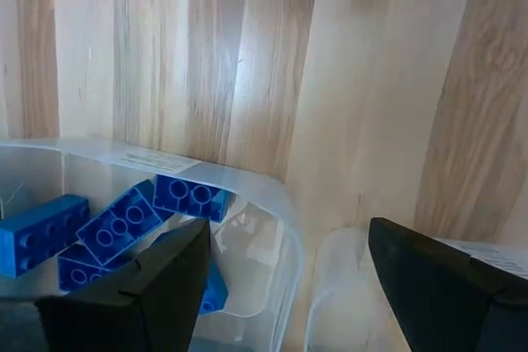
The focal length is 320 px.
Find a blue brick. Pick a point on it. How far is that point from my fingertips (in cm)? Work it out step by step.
Where the fingertips would meet: at (289, 234), depth ≈ 11.0 cm
Blue brick: at (130, 218), depth ≈ 22.6 cm
Forward = object depth - fingertip depth = 22.6 - 11.0 = 11.6 cm
Right of the fingertips ≈ -10.3 cm
Down from the fingertips ≈ 0.9 cm
Total distance = √(forward² + right² + down²) = √(11.6² + (-10.3)² + 0.9²) = 15.5 cm
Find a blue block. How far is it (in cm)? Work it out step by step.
Location: (27, 238)
Edge pixels: (29, 210), (47, 258)
Size in the image = √((47 - 29)² + (258 - 210)²) = 51 px
Physical size ≈ 3.4 cm
Distance = focal length · physical size / size in the image = 320 · 3.4 / 51 = 21.3 cm
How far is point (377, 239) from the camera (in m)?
0.101
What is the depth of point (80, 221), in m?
0.241
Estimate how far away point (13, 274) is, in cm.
19.7
